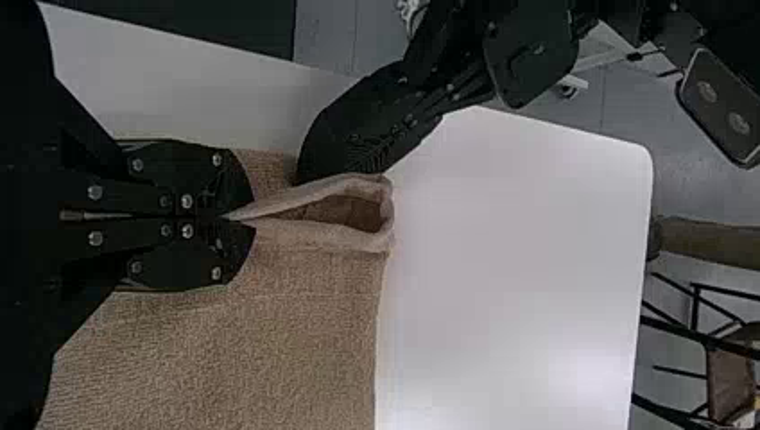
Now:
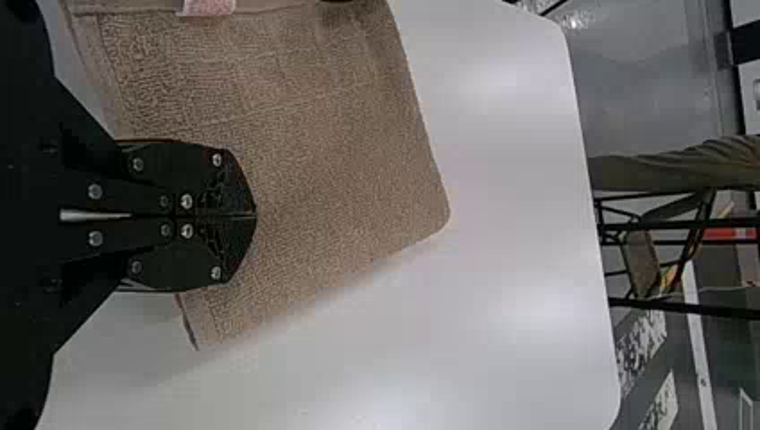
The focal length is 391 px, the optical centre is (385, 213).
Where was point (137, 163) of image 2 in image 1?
on the gripper
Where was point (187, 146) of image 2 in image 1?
on the gripper
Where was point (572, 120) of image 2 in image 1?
[632, 266]
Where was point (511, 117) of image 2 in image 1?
[540, 267]
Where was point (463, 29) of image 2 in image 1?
[499, 169]
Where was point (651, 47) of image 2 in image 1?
out of view
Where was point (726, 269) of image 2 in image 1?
out of view
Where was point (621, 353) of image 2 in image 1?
out of view
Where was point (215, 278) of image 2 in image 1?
on the gripper
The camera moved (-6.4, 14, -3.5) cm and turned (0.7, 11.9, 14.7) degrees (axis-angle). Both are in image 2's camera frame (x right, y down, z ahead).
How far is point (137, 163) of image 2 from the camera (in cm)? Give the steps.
In image 1: it moves with the camera, so can't triangulate
Estimated depth: about 13.5 cm
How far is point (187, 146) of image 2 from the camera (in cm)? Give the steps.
In image 1: it moves with the camera, so can't triangulate
Estimated depth: about 15.9 cm
